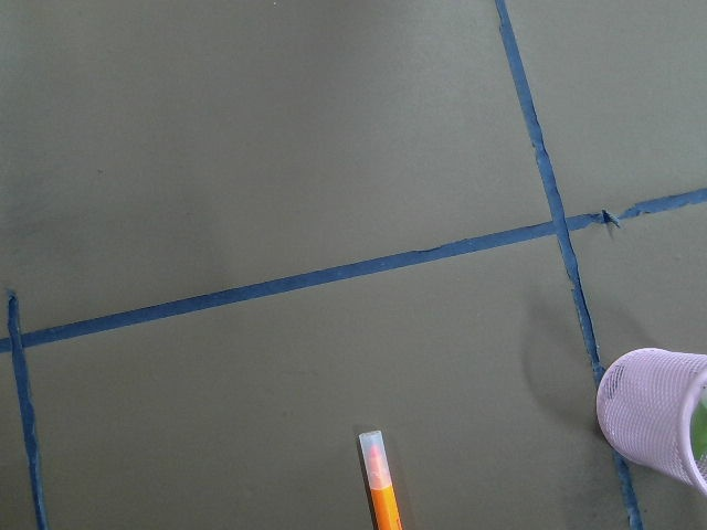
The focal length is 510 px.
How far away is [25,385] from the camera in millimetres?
358

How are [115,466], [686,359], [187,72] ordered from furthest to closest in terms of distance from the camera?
[187,72], [115,466], [686,359]

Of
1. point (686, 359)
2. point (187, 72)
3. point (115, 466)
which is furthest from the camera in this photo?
point (187, 72)

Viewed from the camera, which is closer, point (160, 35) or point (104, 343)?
point (104, 343)

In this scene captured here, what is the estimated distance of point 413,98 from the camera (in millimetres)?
388

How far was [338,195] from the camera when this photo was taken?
37.8cm

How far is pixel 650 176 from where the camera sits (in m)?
0.385

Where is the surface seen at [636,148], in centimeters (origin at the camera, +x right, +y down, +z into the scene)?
(21.4, -9.0, 38.8)

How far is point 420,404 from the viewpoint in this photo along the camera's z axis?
0.363 meters

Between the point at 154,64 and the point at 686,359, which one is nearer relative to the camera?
the point at 686,359

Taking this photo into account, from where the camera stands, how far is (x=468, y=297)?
0.372m

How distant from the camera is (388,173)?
381mm

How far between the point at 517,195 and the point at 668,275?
0.125 m

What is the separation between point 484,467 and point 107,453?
262mm

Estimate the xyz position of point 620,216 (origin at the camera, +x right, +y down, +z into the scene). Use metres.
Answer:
(0.198, -0.038, 0.381)

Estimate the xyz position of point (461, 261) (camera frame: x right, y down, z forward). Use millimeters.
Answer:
(78, -5, 375)

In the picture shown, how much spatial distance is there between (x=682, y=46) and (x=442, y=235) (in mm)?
243

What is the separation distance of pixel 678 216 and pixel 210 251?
0.347 meters

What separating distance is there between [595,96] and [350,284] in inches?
9.29

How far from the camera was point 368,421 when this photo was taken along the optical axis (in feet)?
1.185

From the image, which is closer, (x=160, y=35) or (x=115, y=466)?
(x=115, y=466)

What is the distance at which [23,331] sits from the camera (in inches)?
14.26
